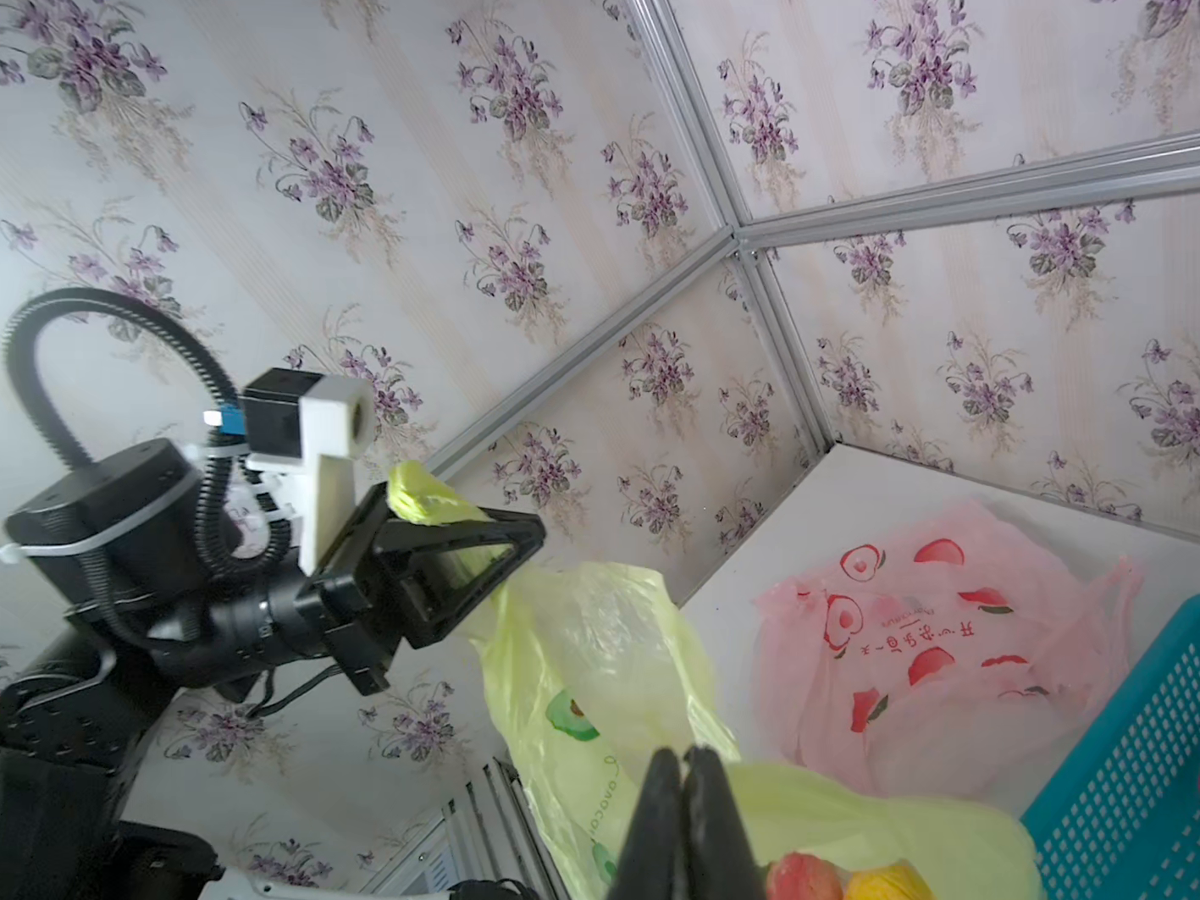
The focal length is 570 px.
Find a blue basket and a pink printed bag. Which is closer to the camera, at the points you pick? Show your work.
Blue basket: pixel (1165, 891), depth ≈ 42.3 cm
Pink printed bag: pixel (939, 652), depth ≈ 63.5 cm
Depths: 42.3 < 63.5
Closer to the camera: blue basket
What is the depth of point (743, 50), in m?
0.690
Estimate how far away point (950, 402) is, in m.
0.787
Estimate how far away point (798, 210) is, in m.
0.777
